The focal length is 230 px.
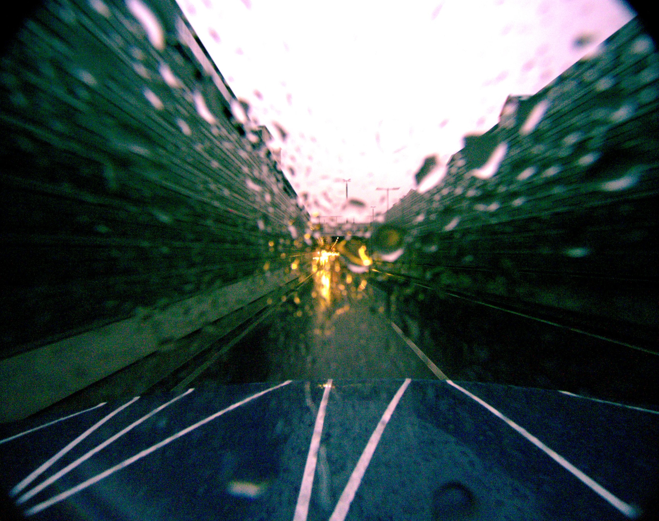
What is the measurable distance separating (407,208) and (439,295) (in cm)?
778

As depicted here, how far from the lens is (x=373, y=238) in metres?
31.6

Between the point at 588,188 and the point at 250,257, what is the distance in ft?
29.4

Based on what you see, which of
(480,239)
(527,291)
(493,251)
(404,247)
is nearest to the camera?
(527,291)

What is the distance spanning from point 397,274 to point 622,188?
15.0 metres

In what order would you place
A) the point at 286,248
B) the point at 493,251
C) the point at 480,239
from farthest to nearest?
the point at 286,248
the point at 480,239
the point at 493,251

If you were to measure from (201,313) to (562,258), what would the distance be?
8.35m

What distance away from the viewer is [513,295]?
267 inches

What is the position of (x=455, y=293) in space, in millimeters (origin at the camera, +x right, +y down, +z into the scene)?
(5383, 1301, 10007)

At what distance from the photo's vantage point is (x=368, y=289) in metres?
12.3

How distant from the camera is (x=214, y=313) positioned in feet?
17.8

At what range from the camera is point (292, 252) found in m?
16.3

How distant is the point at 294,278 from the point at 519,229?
12.8 meters

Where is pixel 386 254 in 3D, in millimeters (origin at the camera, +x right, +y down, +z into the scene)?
(5762, -861, 24139)

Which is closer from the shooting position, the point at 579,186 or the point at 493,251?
the point at 579,186

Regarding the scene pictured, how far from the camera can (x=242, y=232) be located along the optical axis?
290 inches

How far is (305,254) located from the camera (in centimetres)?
2384

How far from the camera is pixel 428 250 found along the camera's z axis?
43.4ft

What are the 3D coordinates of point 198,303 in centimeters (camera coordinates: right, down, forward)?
(-277, 85, 485)

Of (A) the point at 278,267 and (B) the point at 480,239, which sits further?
(A) the point at 278,267

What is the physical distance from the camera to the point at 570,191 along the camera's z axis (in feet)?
17.5

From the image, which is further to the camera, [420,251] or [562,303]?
[420,251]

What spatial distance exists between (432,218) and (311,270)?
18.8 metres
